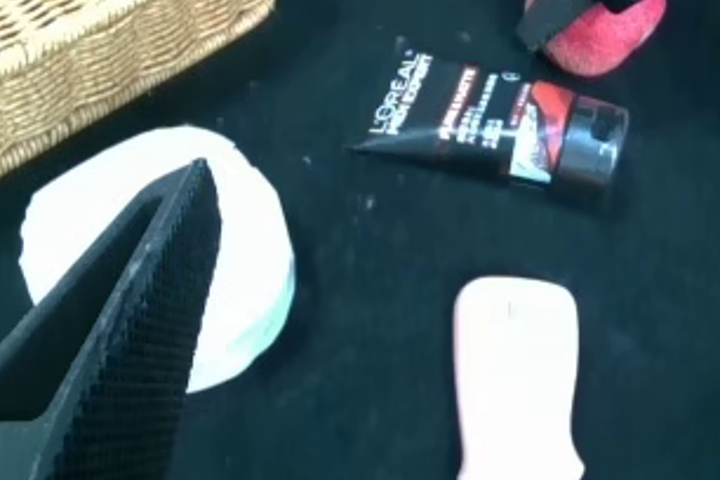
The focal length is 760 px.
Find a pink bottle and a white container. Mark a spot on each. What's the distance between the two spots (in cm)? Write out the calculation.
Pink bottle: at (514, 396), depth ≈ 30.7 cm
White container: at (250, 262), depth ≈ 29.8 cm
Difference in the image plane ≈ 11.8 cm
Depth difference = 30.7 - 29.8 = 0.9 cm
Total distance = √(difference in the image plane² + depth difference²) = √(11.8² + 0.9²) = 11.8 cm
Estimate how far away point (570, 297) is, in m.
0.337
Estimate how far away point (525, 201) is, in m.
0.384
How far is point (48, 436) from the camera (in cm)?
7.2
